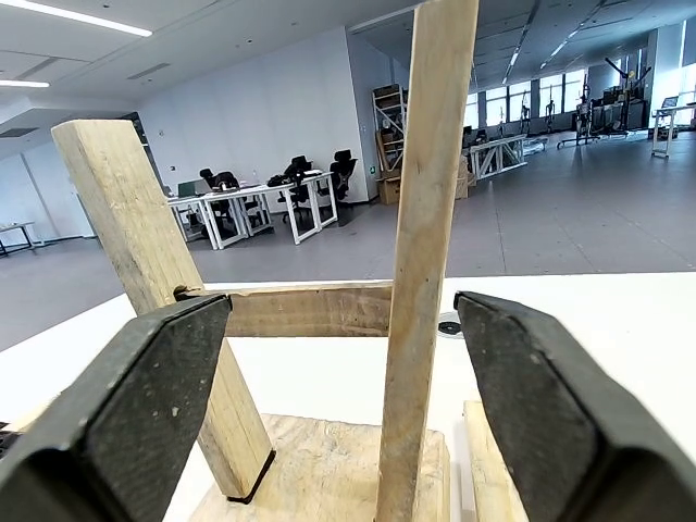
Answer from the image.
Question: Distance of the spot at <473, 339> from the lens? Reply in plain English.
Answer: The photo places the spot at <473, 339> at a depth of 8.9 centimetres.

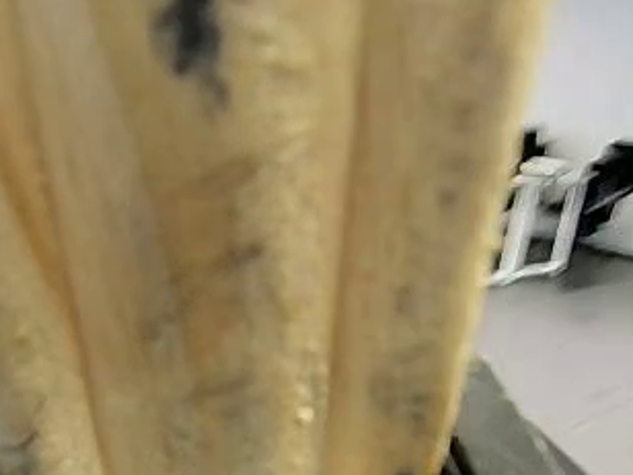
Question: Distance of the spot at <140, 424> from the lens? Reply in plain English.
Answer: The photo places the spot at <140, 424> at a depth of 5.7 centimetres.

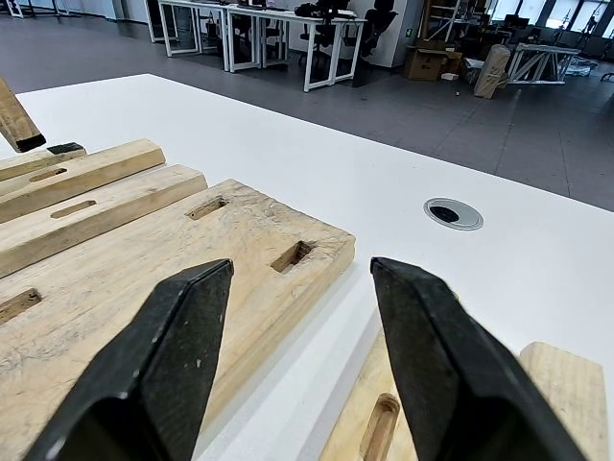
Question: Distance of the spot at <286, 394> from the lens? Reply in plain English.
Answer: The photo places the spot at <286, 394> at a depth of 15.5 centimetres.

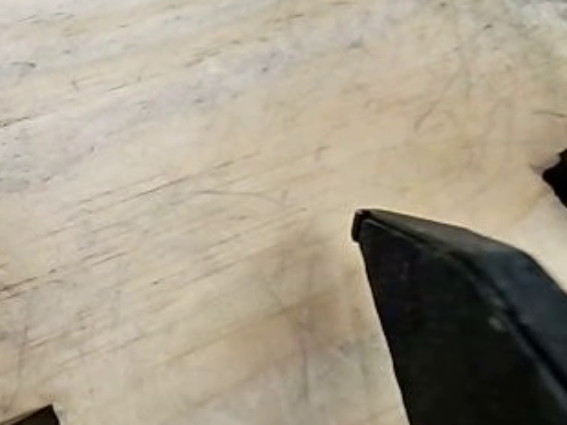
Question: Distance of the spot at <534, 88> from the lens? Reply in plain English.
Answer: The photo places the spot at <534, 88> at a depth of 14.8 centimetres.

